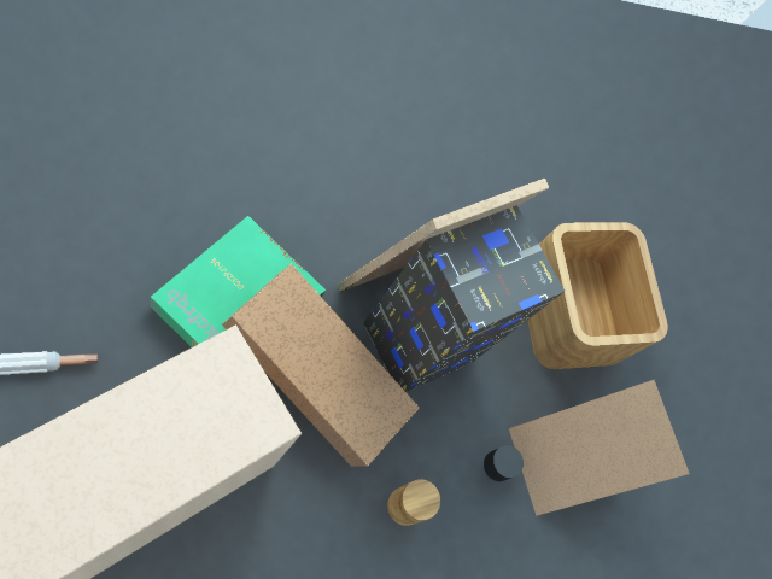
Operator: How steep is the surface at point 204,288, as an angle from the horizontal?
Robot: 0 deg
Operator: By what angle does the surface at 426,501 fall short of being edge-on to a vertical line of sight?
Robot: 90 deg
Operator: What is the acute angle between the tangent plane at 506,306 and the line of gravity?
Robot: 90 deg
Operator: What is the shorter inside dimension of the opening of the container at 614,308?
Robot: 8.6 centimetres
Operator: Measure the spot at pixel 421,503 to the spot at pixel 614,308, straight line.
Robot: 31.0 centimetres
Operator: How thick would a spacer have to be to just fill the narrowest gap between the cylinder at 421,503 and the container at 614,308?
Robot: 18.7 centimetres
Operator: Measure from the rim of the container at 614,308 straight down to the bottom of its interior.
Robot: 7.4 centimetres
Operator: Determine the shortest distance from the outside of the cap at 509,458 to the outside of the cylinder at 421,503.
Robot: 6.8 centimetres
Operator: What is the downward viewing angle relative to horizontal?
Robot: 64 deg
